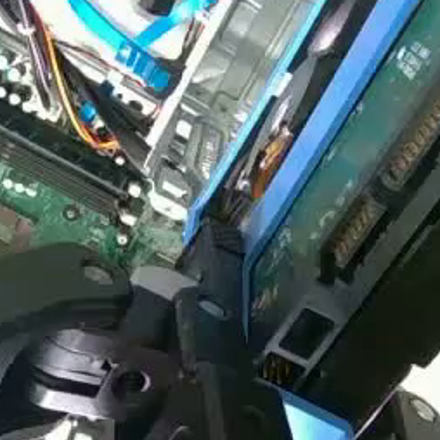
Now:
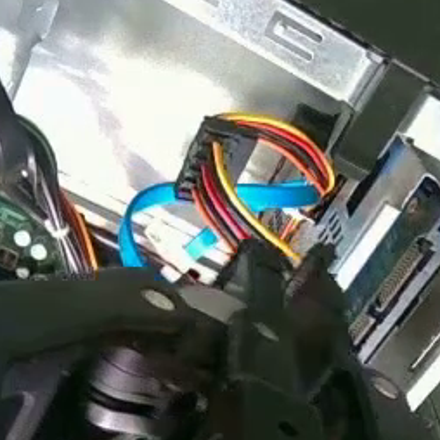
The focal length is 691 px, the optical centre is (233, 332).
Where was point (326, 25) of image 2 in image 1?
out of view
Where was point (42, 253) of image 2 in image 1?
[16, 76]
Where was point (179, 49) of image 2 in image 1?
out of view
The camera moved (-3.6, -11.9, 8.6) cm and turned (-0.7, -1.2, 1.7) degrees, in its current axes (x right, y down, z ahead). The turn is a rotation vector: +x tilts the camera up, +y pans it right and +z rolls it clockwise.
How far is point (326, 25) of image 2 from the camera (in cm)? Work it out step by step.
Match in image 1: out of view, so can't triangulate
Estimated depth ≈ 14.0 cm
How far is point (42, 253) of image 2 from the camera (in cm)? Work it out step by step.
Match in image 1: (16, 76)
Lens distortion: small
With the camera's turn undone = (16, 76) rotated by (0.7, 1.2, -1.7) degrees = (23, 74)
Disparity in y = 74 − 253 = -179 px
Pixels from centre = 74 − 332 = -258 px
Depth = (focal length × move down − pixels from centre × move ahead) / disparity = (691 × (-11.9) − (-258) × 8.6) / (-179) = (-8222.9 − (-2218.8)) / (-179) = -6004.1 / (-179) = 33.5 cm
